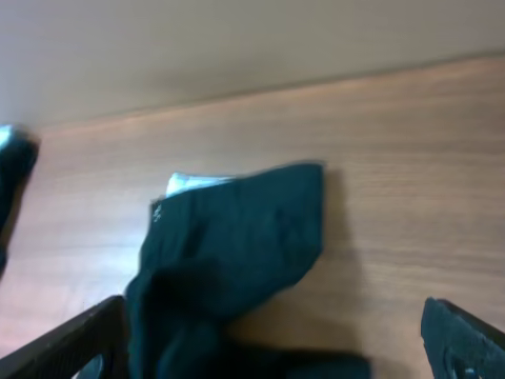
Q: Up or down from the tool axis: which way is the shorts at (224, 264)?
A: down
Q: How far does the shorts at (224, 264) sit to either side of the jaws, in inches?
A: left 2.6
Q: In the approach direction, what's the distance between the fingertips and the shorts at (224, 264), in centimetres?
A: 24.1
